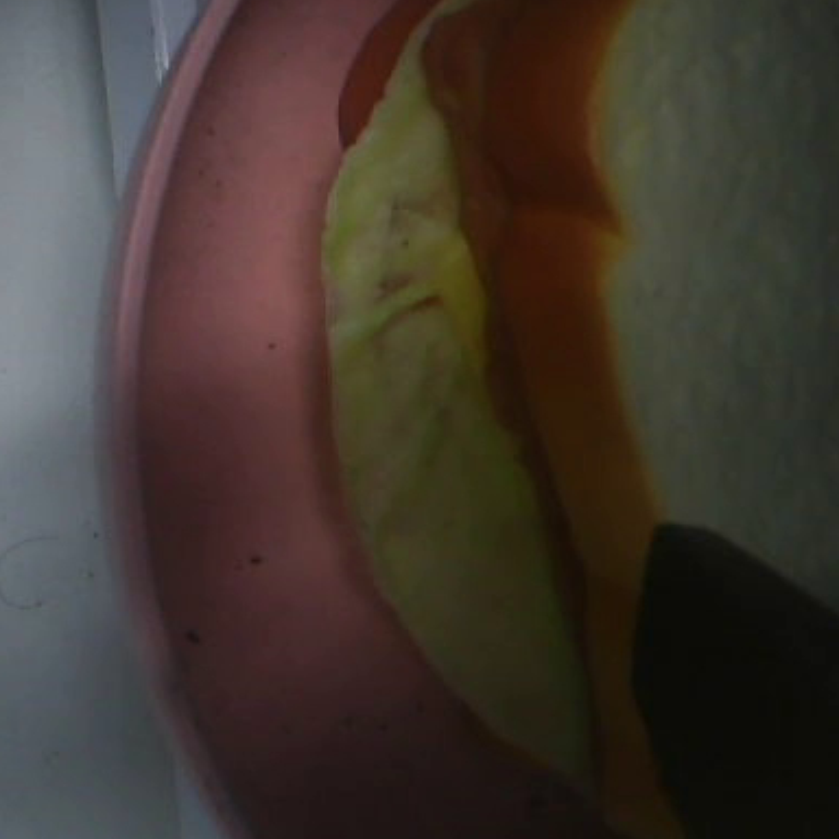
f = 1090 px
### Is 120 mm more than the distance from the fingertips to the sandwich @ (741,237)? (yes/no)
Yes

